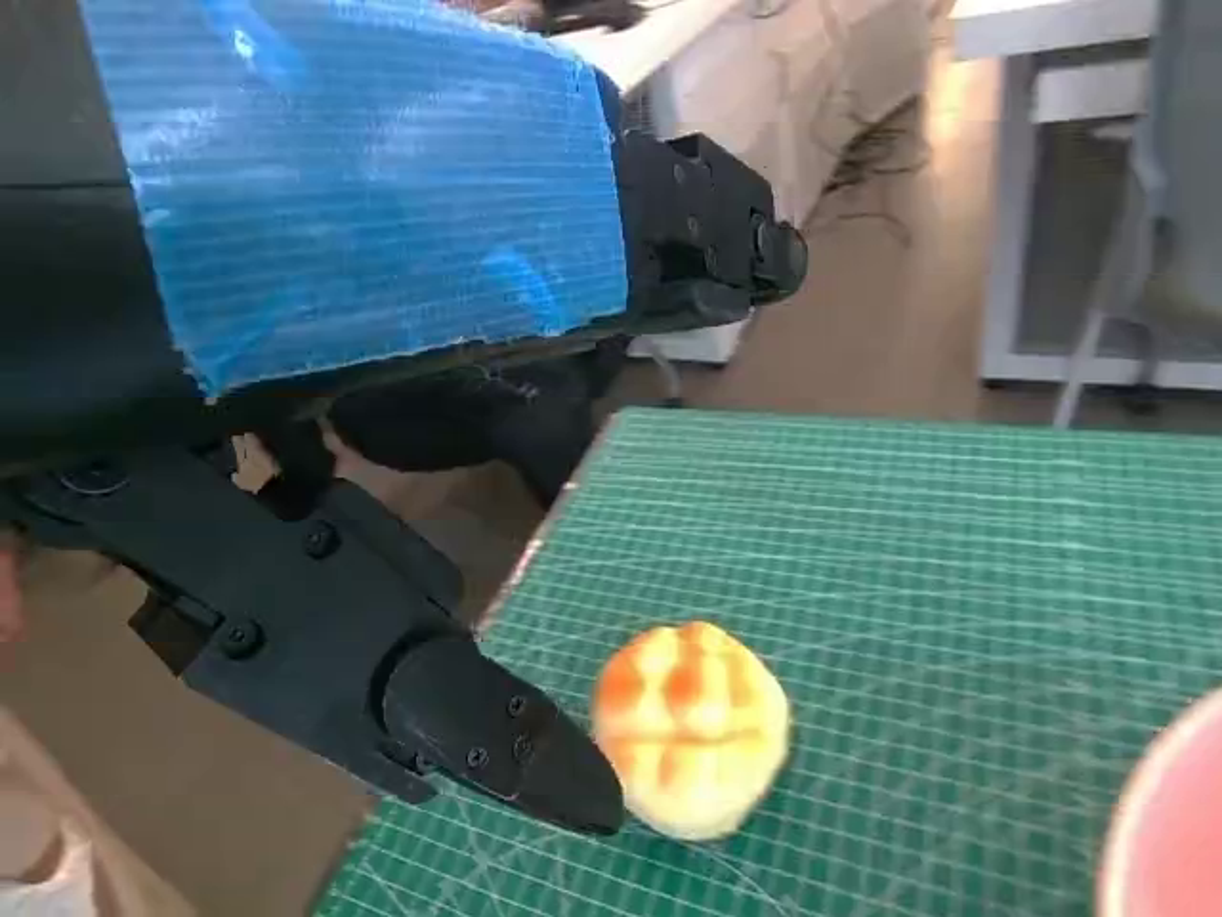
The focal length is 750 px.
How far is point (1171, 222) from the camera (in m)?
0.836
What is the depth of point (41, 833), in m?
0.590
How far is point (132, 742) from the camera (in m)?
1.362
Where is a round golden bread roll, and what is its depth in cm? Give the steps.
Pixel: (692, 726)
Endpoints: (647, 629), (741, 823)
Span in the image = √((741 - 647)² + (823 - 629)²) = 216 px
Actual span ≈ 7.7 cm
Distance from the camera = focal length × actual span / span in the image = 750 × 7.7 / 216 = 26.7 cm
